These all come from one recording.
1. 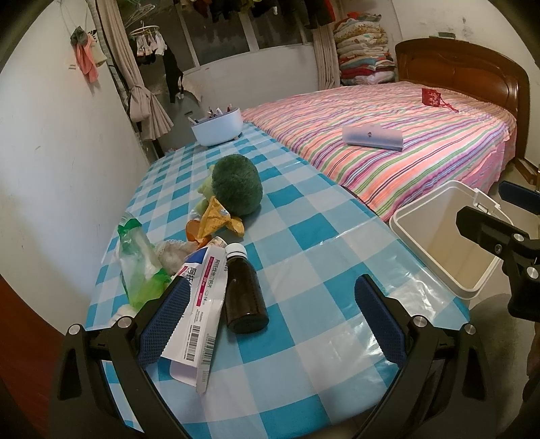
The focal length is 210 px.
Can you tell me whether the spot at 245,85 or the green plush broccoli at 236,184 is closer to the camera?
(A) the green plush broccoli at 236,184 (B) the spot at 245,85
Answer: (A)
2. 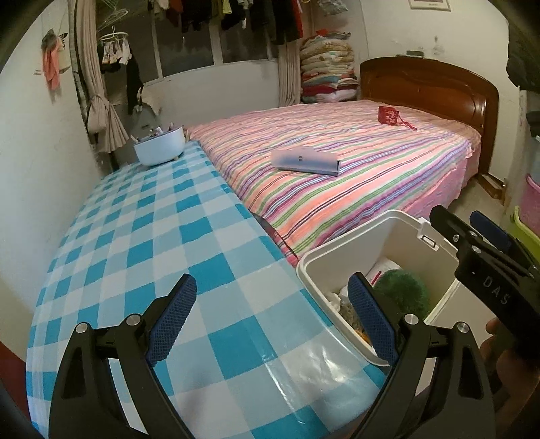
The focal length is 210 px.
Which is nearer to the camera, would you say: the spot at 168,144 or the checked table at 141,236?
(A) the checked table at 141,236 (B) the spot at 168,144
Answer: (A)
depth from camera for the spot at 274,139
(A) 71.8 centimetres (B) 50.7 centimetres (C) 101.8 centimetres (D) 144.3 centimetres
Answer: (A)
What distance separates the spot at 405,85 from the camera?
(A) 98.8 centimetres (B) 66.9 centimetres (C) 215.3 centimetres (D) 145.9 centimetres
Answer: (D)
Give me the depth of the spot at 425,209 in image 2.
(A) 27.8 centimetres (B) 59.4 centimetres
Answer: (B)
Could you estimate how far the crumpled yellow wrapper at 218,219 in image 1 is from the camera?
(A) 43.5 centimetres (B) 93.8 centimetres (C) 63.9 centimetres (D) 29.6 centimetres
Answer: (D)
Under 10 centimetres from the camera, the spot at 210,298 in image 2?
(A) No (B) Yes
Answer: (A)
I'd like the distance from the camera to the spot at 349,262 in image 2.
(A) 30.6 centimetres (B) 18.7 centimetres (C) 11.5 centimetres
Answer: (A)
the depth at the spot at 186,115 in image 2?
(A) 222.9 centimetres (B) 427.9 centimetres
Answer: (A)
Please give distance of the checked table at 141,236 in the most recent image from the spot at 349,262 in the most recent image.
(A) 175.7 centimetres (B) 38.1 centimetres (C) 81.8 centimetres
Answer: (B)
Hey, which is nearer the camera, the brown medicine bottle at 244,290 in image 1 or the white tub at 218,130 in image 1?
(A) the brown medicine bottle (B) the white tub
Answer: (A)
